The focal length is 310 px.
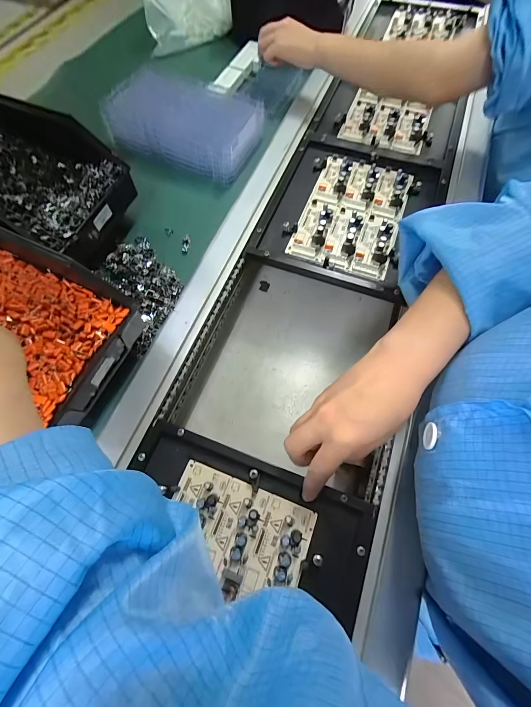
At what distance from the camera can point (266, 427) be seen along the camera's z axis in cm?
43.5

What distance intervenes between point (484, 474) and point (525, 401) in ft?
0.158

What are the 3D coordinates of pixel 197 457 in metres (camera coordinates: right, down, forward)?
(-0.070, 0.107, 0.317)

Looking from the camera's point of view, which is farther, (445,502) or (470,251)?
(470,251)

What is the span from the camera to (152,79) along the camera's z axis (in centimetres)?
46.4

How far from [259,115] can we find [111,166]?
0.252 metres

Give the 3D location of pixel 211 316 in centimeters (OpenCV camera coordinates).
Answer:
(-6.8, -4.7, 38.8)

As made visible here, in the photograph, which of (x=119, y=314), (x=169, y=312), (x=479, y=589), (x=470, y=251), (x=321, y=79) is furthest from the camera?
(x=321, y=79)

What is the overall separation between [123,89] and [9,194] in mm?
233

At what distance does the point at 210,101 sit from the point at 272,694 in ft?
2.132

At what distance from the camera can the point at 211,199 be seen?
18.08 inches

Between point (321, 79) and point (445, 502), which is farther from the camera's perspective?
point (321, 79)

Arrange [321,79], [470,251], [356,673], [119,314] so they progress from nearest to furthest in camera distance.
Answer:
[356,673], [470,251], [119,314], [321,79]

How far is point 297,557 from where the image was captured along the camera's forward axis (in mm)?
280

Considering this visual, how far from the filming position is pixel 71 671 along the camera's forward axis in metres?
0.100

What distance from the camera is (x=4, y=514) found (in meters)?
0.105

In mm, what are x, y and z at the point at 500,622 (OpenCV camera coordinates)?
(117, 135, 154)

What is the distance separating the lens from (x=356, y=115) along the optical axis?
544 millimetres

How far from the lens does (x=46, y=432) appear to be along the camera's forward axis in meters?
0.159

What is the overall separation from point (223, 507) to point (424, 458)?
18.7cm

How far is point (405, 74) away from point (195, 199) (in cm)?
33.4

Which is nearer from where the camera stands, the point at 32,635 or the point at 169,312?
the point at 32,635

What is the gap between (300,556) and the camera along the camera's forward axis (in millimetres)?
280
